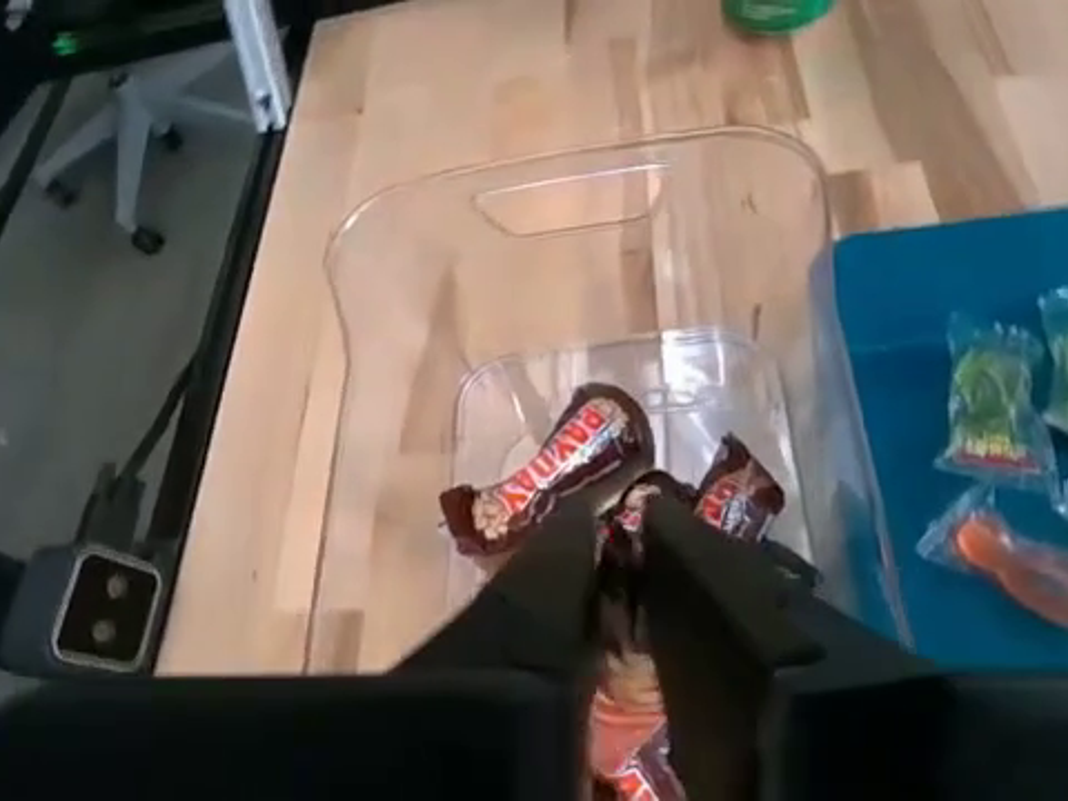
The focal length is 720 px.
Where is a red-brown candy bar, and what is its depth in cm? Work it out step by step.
Location: (599, 441)
Opposite edges: (447, 528), (639, 408)
Apparent span = sqrt((639 - 447)^2 + (528 - 408)^2) = 226 px
True span: about 9.2 cm
Depth = focal length * true span / apparent span = 720 * 9.2 / 226 = 29.3 cm
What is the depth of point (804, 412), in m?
0.302
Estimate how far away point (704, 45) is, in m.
0.420
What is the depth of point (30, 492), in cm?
146.2
